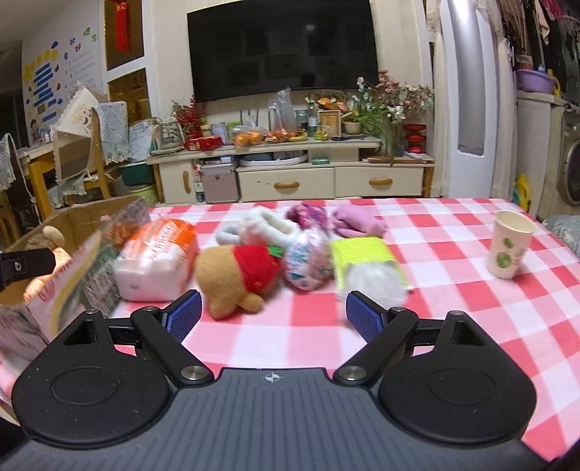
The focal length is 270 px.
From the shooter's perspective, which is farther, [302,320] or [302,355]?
[302,320]

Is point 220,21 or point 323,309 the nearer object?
point 323,309

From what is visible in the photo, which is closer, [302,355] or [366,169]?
[302,355]

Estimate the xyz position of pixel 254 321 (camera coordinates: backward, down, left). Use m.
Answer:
(-0.286, 0.102, 0.024)

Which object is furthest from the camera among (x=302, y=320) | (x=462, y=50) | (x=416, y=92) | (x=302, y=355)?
(x=416, y=92)

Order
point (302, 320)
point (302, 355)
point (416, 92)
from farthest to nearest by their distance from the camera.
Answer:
point (416, 92)
point (302, 320)
point (302, 355)

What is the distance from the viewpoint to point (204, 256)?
11.67 inches

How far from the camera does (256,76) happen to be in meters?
1.47

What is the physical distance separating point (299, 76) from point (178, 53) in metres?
0.86

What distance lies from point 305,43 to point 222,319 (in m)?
1.63

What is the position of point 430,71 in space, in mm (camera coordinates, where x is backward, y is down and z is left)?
(-1293, -1008, -992)

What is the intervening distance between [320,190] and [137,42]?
172.1 cm

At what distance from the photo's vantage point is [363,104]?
1.45 metres

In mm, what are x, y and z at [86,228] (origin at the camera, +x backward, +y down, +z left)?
(-439, -2, 376)

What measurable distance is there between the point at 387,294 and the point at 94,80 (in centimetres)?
247.6

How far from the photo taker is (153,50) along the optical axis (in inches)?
57.63

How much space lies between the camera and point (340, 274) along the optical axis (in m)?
0.32

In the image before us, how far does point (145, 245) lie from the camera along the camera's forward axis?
31.9 cm

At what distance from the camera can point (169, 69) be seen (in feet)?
5.02

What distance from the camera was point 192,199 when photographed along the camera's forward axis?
162.6cm

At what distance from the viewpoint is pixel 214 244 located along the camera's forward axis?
1.490 feet

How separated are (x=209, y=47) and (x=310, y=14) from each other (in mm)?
671

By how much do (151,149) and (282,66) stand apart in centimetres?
103.4
